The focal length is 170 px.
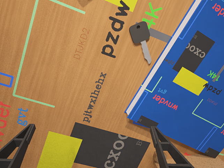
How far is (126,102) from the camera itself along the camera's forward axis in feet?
0.740

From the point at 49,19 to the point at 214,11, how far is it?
175 millimetres

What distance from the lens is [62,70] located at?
0.199m

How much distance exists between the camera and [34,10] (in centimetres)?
17.4

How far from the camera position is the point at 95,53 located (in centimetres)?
19.9

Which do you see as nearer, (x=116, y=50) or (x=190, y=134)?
(x=116, y=50)

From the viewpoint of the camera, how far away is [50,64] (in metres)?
0.194

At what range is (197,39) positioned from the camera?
19.9cm

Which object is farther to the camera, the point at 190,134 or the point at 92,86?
the point at 190,134

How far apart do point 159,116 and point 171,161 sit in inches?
3.39

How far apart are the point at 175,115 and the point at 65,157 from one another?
158mm

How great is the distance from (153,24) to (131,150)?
0.564 ft

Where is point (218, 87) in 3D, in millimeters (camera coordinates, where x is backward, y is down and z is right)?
(-223, 4, 129)

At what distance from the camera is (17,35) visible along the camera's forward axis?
179 mm

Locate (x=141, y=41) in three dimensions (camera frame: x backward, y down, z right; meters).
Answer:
(-0.201, -0.049, 0.034)

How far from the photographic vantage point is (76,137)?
229 millimetres
